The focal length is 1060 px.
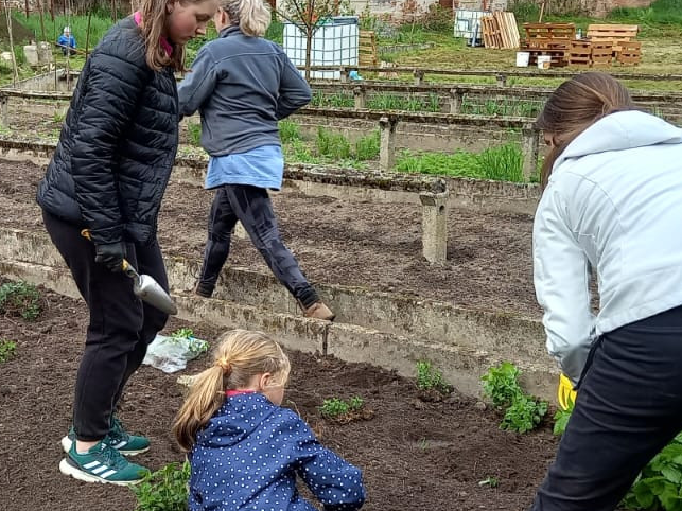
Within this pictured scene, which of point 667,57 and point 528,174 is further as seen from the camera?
point 667,57

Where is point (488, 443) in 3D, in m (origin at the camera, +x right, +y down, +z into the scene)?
(0.59, 0.76, 4.36)

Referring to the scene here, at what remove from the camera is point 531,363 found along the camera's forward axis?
5.10m

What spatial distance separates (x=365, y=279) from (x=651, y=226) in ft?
14.3

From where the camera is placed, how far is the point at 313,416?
4594 mm

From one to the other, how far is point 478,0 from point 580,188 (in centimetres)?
3647

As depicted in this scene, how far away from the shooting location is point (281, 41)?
26.1 metres

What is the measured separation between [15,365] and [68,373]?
321 millimetres

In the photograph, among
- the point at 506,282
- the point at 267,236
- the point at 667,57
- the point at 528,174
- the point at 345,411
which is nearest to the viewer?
the point at 345,411

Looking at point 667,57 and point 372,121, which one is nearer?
point 372,121

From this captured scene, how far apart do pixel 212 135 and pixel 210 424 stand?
9.16ft

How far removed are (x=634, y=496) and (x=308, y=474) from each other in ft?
4.19

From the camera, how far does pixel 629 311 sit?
256 centimetres

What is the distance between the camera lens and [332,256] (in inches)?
296

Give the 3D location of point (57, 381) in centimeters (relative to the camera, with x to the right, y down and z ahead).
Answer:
(-135, 60, 494)

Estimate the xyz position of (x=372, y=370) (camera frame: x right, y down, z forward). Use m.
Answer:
(0.15, 0.55, 5.04)

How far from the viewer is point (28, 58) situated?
2375 centimetres

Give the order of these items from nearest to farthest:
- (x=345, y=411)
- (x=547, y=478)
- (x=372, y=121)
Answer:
1. (x=547, y=478)
2. (x=345, y=411)
3. (x=372, y=121)

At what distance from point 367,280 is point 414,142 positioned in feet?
17.9

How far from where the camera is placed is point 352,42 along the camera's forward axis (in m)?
23.3

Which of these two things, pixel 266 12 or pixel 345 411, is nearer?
pixel 345 411

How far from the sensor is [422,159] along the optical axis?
1091 centimetres

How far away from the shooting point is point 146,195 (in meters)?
3.77
